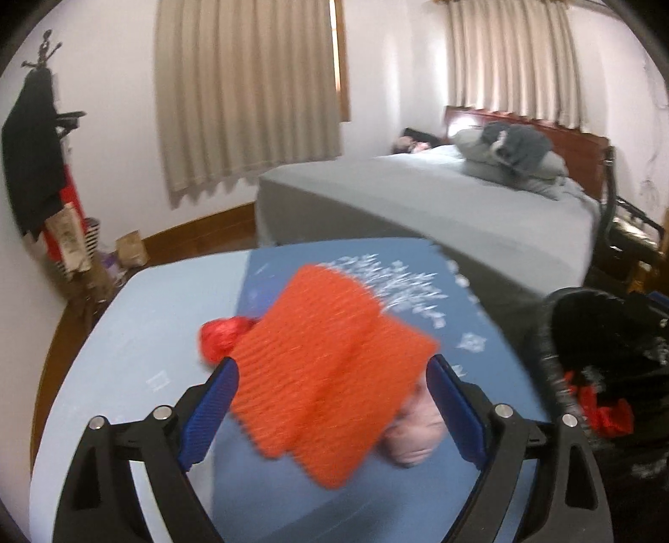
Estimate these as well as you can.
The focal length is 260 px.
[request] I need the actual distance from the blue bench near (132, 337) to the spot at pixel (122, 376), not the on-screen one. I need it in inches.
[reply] 2.9 inches
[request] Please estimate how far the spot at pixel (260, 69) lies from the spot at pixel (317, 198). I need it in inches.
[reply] 56.7 inches
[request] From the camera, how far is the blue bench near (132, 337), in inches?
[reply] 10.6 inches
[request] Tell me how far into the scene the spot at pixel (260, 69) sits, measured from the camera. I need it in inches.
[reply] 59.7 inches
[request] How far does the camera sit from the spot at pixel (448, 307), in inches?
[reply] 12.0 inches
